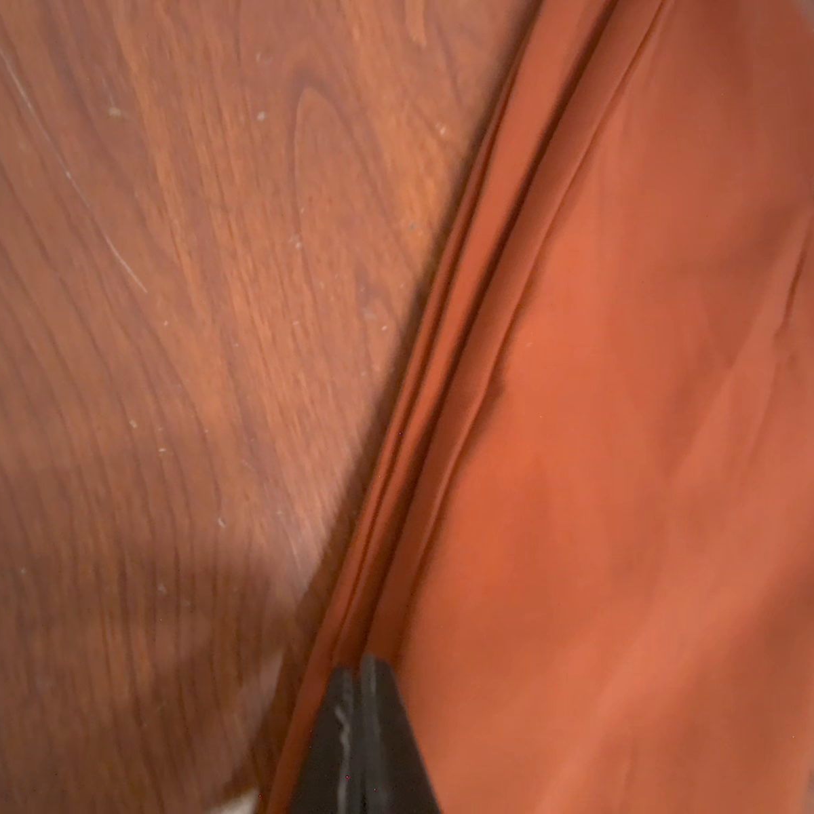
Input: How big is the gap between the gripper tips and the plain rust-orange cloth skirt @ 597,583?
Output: roughly 7.4 centimeters
